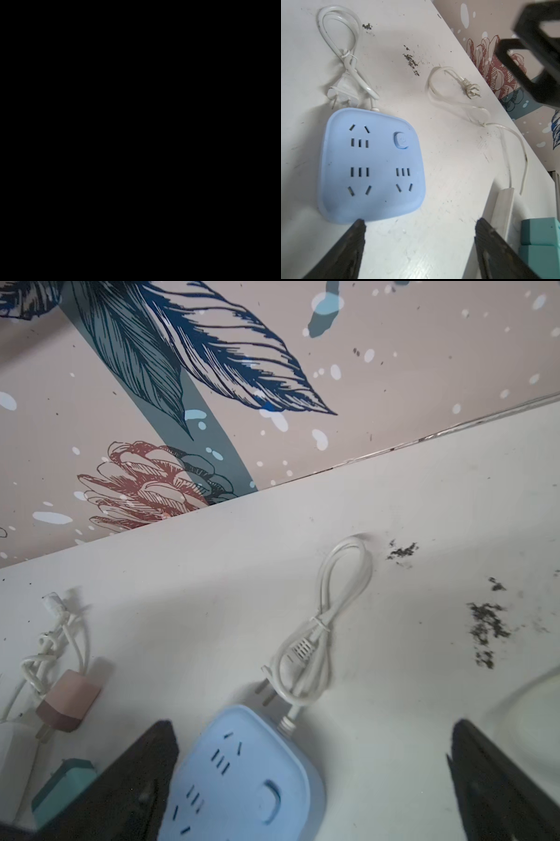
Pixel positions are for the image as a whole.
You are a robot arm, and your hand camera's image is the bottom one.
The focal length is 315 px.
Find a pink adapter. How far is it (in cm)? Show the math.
Position in the image: (67, 702)
Edges: (50, 689), (86, 714)
Size in pixels = √((86 − 50)² + (714 − 689)²) = 44 px
True size ≈ 4.5 cm
Depth = focal length × true size / size in pixels = 315 × 4.5 / 44 = 32.2 cm
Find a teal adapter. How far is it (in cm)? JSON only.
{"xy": [62, 785], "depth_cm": 25.8}
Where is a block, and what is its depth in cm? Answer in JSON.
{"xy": [249, 776], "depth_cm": 21.2}
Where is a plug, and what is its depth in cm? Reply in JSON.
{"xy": [292, 664], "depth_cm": 27.1}
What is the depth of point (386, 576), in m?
0.283
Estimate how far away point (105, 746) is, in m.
0.296
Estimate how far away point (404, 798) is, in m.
0.194
